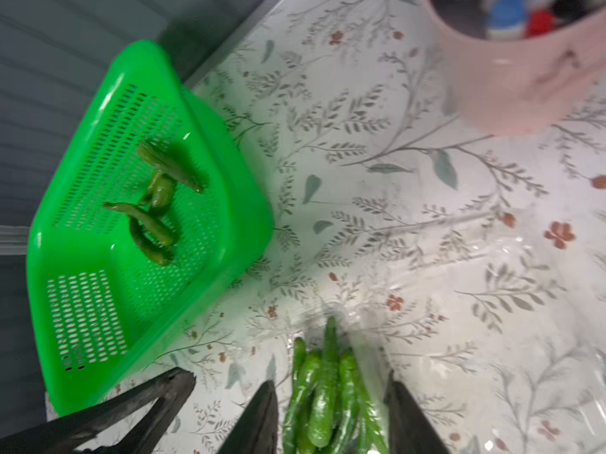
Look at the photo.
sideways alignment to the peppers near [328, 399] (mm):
7 to the left
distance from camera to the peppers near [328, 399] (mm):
240
